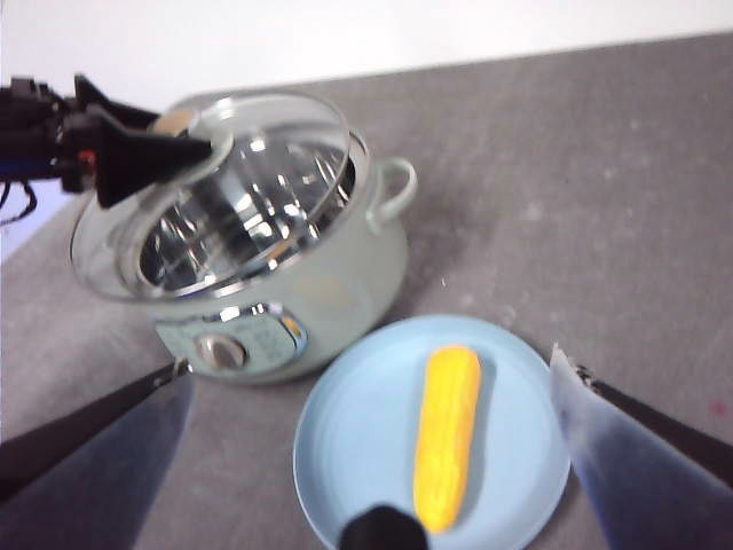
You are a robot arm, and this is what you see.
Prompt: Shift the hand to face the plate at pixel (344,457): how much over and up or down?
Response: Correction is 0.9 inches to the left and 7.9 inches down.

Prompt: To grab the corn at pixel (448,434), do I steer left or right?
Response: Right, judging by the image.

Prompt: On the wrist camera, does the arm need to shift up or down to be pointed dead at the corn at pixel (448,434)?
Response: The answer is down.

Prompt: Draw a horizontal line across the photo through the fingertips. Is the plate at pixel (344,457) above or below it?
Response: The plate at pixel (344,457) appears below the fingertips in the photo.

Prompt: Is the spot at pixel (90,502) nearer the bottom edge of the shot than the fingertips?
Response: Yes.

